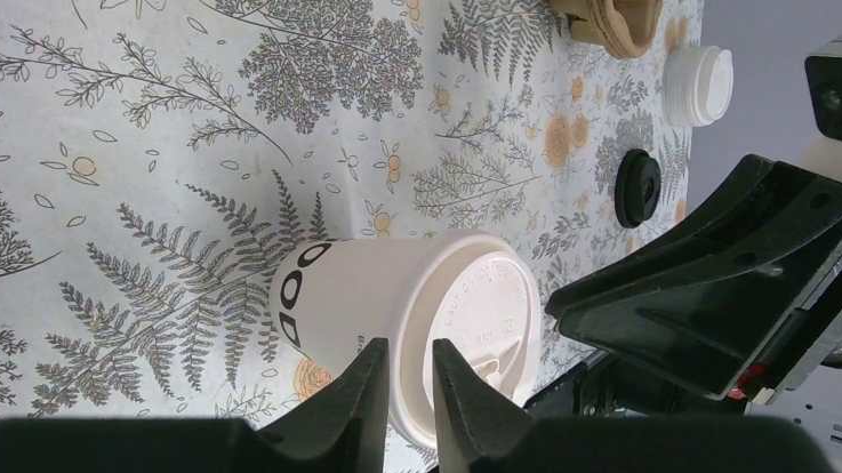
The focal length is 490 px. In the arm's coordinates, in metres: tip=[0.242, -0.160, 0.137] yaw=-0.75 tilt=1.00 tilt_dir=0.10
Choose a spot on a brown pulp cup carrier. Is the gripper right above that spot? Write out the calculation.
Brown pulp cup carrier: pixel (603, 27)
Spot straight below the gripper: (224, 282)
Offset right in the picture: about 0.276 m
Offset up in the picture: about 0.163 m
Picture right, in the arm's axes = (cos(yaw), sin(yaw)) = (cos(-0.75), sin(-0.75)) = (0.732, -0.682)
Picture up, in the arm's axes = (-sin(yaw), cos(yaw)) = (0.682, 0.732)
Move = offset right * picture right + offset up * picture up = 0.276 * (0.732, -0.682) + 0.163 * (0.682, 0.732) = (0.313, -0.069) m
Goal = tip + move = (0.242, -0.160) + (0.313, -0.069) = (0.555, -0.229) m
Length of the move = sqrt(0.313^2 + (-0.069)^2) = 0.321 m
Lined up (within 0.02 m)? 0.321 >= 0.02, so no
